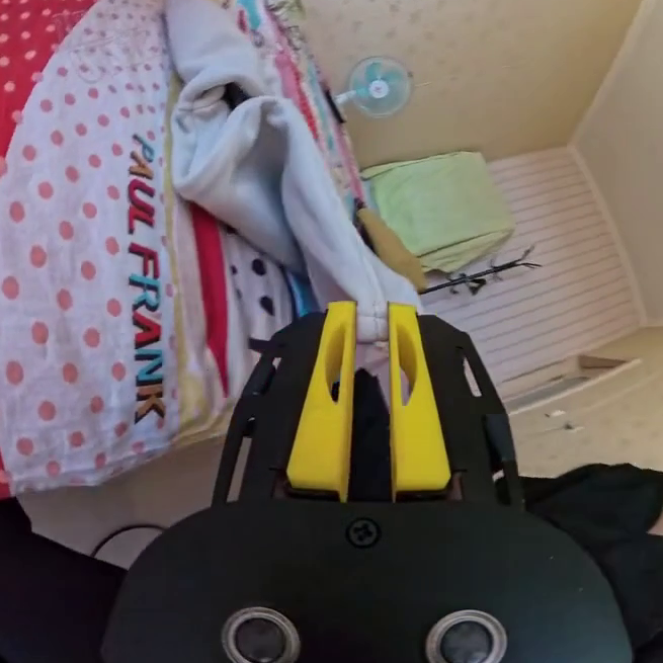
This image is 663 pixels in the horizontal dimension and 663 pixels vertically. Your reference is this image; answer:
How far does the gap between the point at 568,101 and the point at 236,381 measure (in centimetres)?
283.1

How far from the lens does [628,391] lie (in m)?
0.94

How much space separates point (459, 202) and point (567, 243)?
112.1 centimetres

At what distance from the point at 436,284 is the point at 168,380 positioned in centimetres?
224.8

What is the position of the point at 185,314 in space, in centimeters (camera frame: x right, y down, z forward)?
(-9.0, -0.9, 16.6)

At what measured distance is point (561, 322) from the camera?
75.97 inches

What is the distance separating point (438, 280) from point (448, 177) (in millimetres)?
827

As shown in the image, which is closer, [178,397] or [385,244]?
[178,397]

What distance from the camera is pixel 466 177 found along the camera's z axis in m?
1.85

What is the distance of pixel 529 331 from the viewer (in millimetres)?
2026

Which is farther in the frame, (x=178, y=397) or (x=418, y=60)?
(x=418, y=60)

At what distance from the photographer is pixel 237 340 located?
21.1 centimetres

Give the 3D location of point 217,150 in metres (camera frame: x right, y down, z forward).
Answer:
(-0.079, -0.116, 0.159)

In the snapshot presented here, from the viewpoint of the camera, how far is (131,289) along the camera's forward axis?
5.05 inches

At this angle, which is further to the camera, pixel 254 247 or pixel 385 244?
pixel 385 244

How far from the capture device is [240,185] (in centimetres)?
18.4

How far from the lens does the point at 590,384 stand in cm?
126.3
